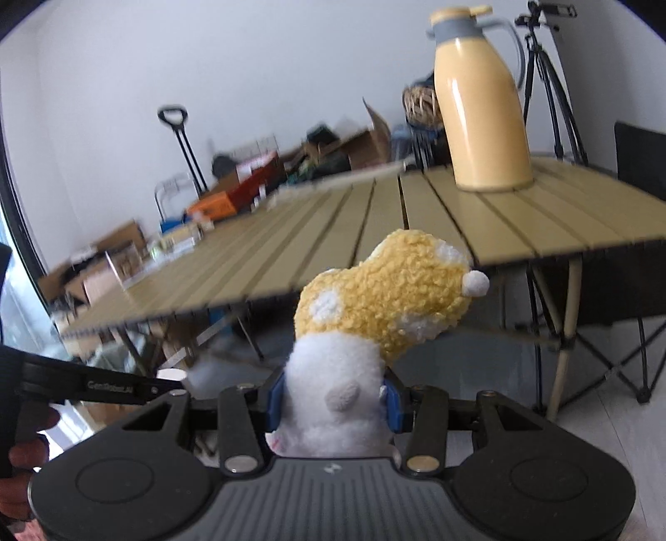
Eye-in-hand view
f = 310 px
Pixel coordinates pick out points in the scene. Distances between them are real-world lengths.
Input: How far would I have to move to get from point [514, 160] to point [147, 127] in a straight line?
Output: roughly 1704 millimetres
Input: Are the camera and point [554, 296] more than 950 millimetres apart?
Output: no
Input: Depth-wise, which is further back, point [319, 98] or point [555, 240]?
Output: point [319, 98]
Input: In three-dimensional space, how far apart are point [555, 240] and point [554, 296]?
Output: roughly 247 millimetres
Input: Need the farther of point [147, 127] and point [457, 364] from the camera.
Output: point [147, 127]
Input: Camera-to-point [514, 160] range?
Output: roughly 386 millimetres
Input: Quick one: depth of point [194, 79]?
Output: roughly 1108 millimetres
